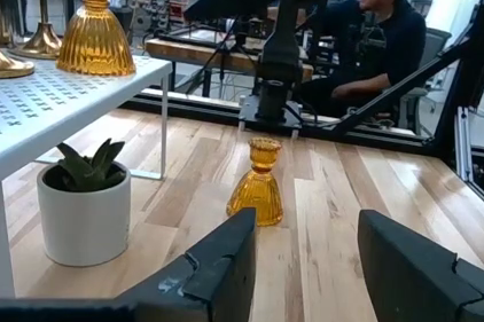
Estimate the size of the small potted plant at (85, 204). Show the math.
Real size: about 9.8 cm
Edge pixels: (81, 156), (92, 265)
Apparent size = sqrt((92 - 81)^2 + (265 - 156)^2) = 110 px
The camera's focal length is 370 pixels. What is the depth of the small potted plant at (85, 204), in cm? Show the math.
Distance = focal length * real size / apparent size = 370 * 9.8 / 110 = 33.0 cm
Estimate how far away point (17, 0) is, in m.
0.379
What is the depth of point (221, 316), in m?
0.066
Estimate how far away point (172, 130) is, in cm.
71.9
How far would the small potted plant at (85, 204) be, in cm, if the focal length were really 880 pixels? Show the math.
Distance = focal length * real size / apparent size = 880 * 9.8 / 110 = 78.4 cm
